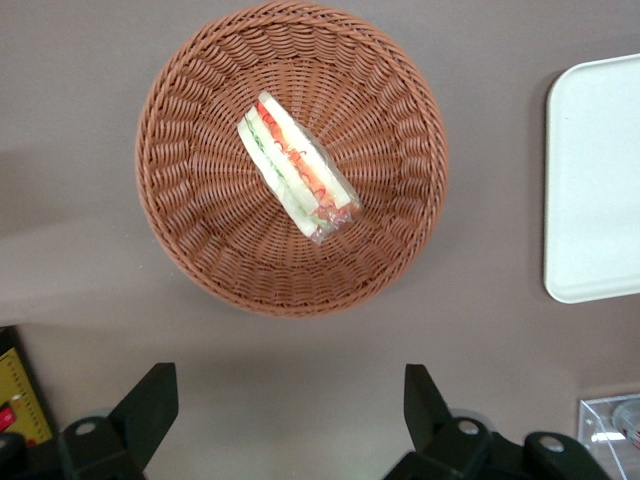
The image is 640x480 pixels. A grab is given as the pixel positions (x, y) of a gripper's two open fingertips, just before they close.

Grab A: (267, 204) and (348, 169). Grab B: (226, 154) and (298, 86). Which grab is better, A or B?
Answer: A

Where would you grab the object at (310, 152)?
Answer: [[269, 214], [342, 149]]

